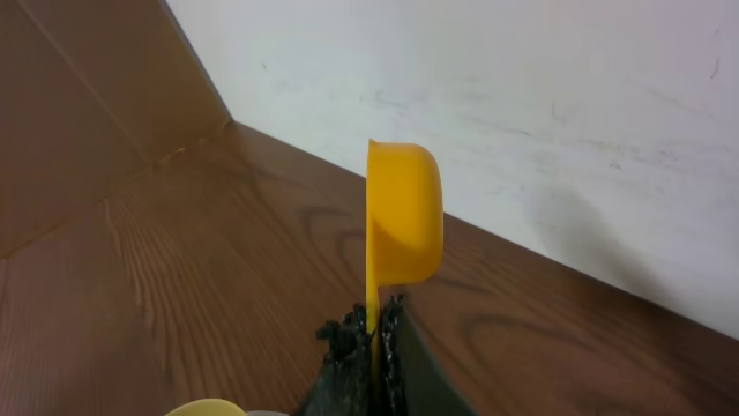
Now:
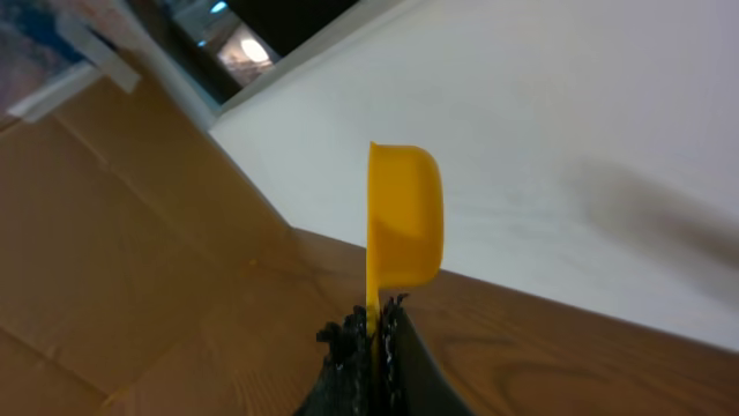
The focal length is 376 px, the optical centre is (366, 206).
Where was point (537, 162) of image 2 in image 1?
[634, 61]
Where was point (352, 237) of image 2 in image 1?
[309, 142]
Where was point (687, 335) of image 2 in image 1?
[695, 317]
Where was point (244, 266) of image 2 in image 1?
[168, 151]
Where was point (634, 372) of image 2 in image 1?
[627, 347]
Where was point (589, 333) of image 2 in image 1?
[579, 296]
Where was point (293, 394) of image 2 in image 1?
[207, 303]
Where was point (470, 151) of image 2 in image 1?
[533, 33]
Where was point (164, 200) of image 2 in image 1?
[72, 40]
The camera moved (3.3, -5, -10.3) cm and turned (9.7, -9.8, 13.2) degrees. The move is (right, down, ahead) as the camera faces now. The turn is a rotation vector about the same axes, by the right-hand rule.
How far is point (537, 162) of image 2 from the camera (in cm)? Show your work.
Same point in image 1: (634, 61)
Lens distortion: small
Corrected for the turn = (634, 61) rotated by (-9.7, 9.8, -13.2) degrees = (683, 48)
Disparity in x = 683 − 537 = 146 px
Pixels from centre = 683 − 366 = 317 px
Depth = (focal length × move right − pixels from centre × move ahead) ÷ disparity = (376 × 3.3 − 317 × (-10.3)) ÷ 146 = (1240.8 − (-3265.1)) ÷ 146 = 4505.9 ÷ 146 = 30.9 cm
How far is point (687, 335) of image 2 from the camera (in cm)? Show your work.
Same point in image 1: (695, 317)
Lens distortion: small
Corrected for the turn = (695, 317) rotated by (-9.7, 9.8, -13.2) degrees = (887, 311)
Disparity in x = 887 − 687 = 200 px
Pixels from centre = 887 − 366 = 521 px
Depth = (focal length × move right − pixels from centre × move ahead) ÷ disparity = (376 × 3.3 − 521 × (-10.3)) ÷ 200 = (1240.8 − (-5366.3)) ÷ 200 = 6607.1 ÷ 200 = 33.0 cm
